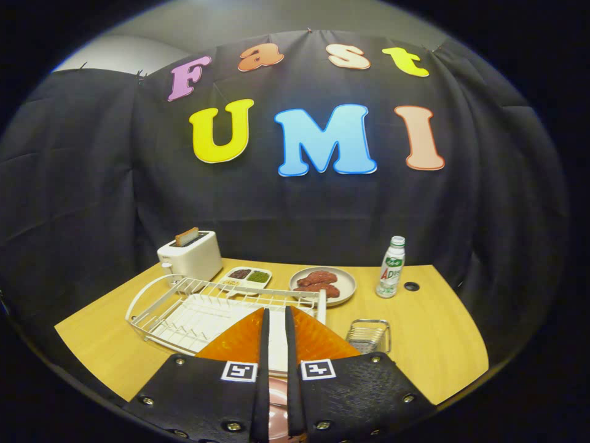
**Judging by depth only, is the white toaster seen at (190, 255) nearer to the viewer than the divided tray seen at (246, 278)?
1) Yes
2) No**
1)

**Which is further off, the bottle seen at (391, 267) or pixel (333, 223)?
1) pixel (333, 223)
2) the bottle seen at (391, 267)**
1)

**What's the distance to pixel (203, 236) from the camera position?
1) 0.64 m
2) 1.03 m
3) 0.40 m**
1)

**Determine whether pixel (195, 162) or pixel (274, 104) is closer to the camera.
1) pixel (274, 104)
2) pixel (195, 162)**
1)

**Which sits further from the lens, pixel (380, 317) or pixel (247, 194)?
1) pixel (247, 194)
2) pixel (380, 317)**
1)

**How much distance separates the camera from pixel (261, 161)?
1) 0.73 m
2) 0.40 m**
1)

**Any idea how far the bottle seen at (391, 267) is from the divided tray seen at (246, 278)?
1) 0.73 m
2) 0.45 m**
2)

